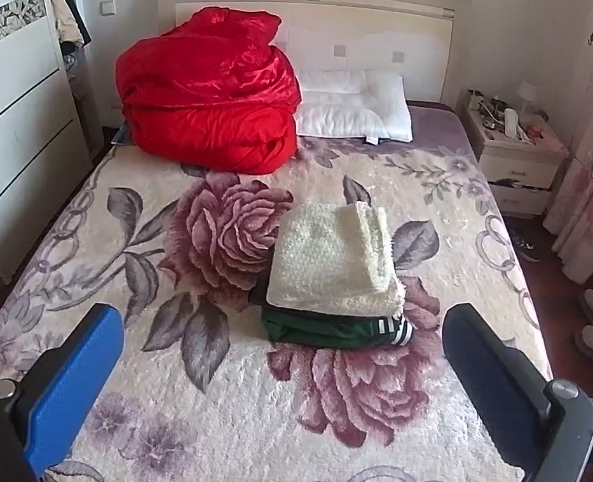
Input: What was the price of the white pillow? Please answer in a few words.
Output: The photo cannot show that.
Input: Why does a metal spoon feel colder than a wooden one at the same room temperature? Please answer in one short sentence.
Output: Metal conducts heat away from the hand faster than wood does.
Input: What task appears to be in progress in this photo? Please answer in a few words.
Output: Folding and stacking clothes.
Input: What distance is the bundled red quilt at [209, 99] from the camera at? Tell me briefly.
Output: Depth: 104.7cm.
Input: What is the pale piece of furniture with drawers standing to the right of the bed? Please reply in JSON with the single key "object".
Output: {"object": "nightstand"}
Input: Range to the folded cream fluffy garment at [333, 259]? Tell me briefly.
Output: Roughly 76.8cm from the viewpoint.
